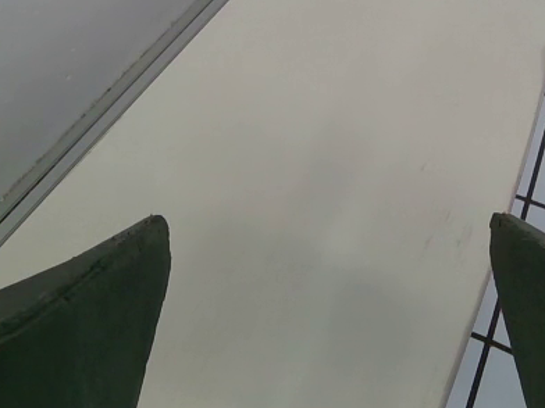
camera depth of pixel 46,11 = 0.347 m
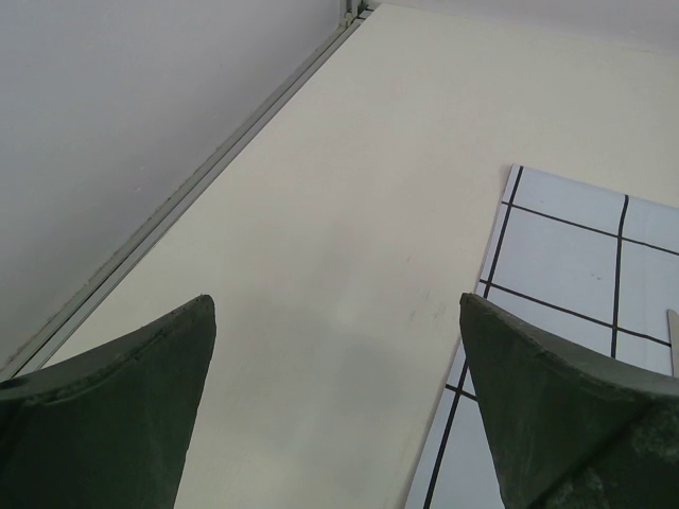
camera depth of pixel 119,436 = 0.085 m
